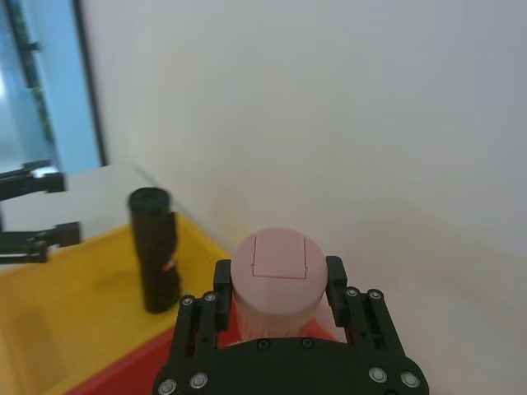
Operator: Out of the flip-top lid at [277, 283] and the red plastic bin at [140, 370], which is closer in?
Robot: The flip-top lid
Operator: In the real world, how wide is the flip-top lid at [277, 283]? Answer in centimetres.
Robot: ~4.6 cm
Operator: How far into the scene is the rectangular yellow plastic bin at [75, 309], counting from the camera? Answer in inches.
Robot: ~15.6 in
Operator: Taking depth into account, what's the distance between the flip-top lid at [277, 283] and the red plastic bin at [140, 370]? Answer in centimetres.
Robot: ~19.5 cm
